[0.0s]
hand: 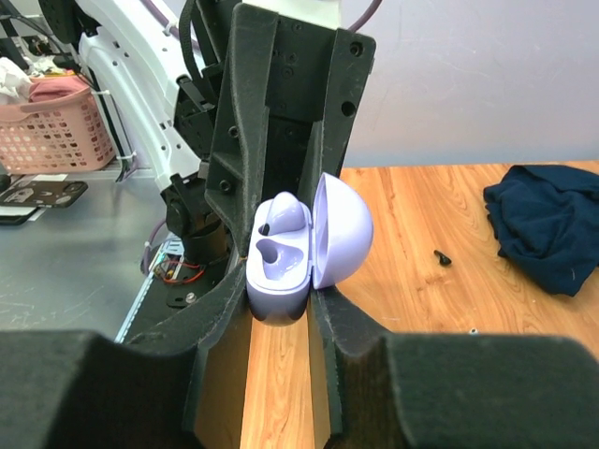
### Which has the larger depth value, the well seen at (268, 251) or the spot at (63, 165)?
The spot at (63, 165)

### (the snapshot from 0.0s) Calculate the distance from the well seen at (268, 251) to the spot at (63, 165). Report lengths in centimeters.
84.1cm

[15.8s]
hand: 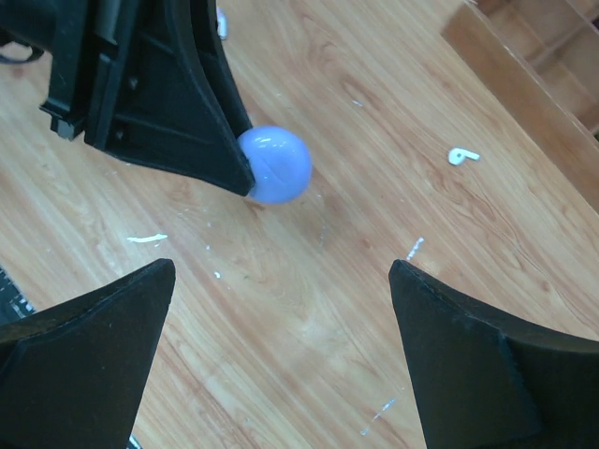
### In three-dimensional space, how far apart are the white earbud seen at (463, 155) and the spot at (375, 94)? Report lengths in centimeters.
10.8cm

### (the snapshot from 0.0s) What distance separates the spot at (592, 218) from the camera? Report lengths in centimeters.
47.6cm

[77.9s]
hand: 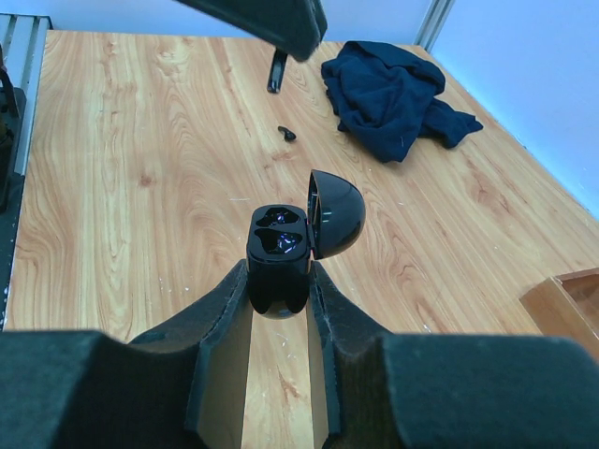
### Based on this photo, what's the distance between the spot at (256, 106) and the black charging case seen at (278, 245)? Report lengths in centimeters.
45.4cm

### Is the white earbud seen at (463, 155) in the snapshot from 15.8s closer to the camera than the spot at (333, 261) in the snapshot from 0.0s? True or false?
False

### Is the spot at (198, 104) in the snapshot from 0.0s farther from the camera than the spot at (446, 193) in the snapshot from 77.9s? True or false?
False

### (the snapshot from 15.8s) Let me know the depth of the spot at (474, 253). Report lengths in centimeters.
35.2cm

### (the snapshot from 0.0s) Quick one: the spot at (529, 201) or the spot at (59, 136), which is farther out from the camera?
The spot at (59, 136)

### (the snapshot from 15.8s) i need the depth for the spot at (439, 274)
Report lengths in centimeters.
34.6cm

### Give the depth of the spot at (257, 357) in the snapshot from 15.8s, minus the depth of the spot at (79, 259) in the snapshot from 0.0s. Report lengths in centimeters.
-24.9cm

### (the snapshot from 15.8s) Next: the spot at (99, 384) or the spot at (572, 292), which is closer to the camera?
The spot at (99, 384)

